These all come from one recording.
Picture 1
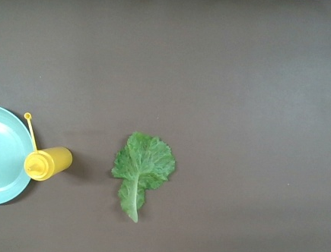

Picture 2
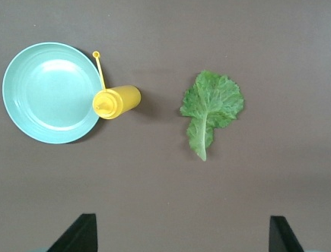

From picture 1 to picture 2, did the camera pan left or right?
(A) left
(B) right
(A)

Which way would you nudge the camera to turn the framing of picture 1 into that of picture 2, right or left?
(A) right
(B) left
(B)

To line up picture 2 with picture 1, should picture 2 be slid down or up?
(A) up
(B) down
(B)

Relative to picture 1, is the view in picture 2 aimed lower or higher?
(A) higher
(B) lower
(B)

